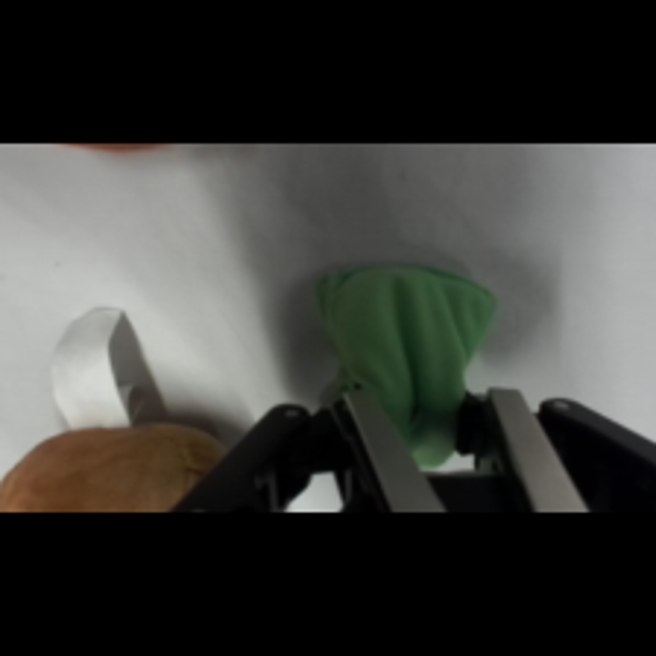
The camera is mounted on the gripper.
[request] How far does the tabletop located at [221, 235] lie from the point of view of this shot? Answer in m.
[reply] Close to 0.146 metres.
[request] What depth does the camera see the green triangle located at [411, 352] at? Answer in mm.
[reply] Roughly 128 millimetres.
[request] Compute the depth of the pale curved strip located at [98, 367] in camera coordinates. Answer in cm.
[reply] It's about 14.1 centimetres away.
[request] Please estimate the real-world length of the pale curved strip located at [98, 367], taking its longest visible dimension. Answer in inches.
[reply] It measures roughly 1.9 inches.
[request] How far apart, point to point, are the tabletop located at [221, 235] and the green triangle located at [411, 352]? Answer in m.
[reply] Roughly 0.090 metres in a straight line.
